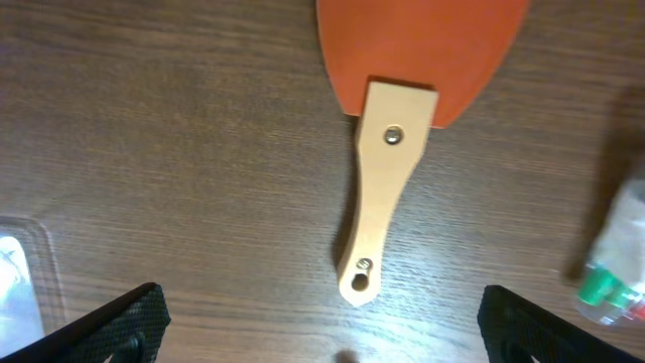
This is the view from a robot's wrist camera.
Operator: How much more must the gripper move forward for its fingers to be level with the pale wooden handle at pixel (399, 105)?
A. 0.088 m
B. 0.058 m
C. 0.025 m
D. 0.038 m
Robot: A
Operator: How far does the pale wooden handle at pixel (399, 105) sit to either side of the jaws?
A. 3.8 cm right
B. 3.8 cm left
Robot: A
